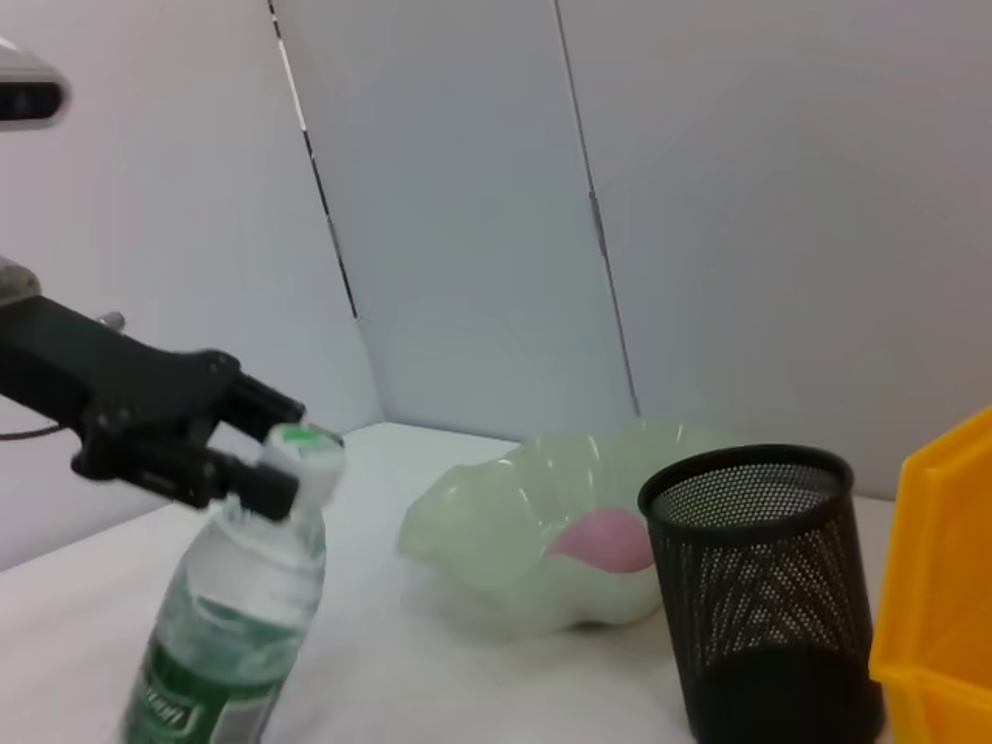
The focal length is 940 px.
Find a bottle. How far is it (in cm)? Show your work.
Pixel: (225, 636)
Endpoints: (177, 567), (311, 621)
Apparent size = sqrt((311 - 177)^2 + (621 - 567)^2) = 144 px
Physical size: about 5.9 cm
Distance from the camera = focal length * physical size / apparent size = 940 * 5.9 / 144 = 38.5 cm
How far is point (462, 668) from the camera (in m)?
0.48
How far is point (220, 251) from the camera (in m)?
0.93
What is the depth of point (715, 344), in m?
0.64
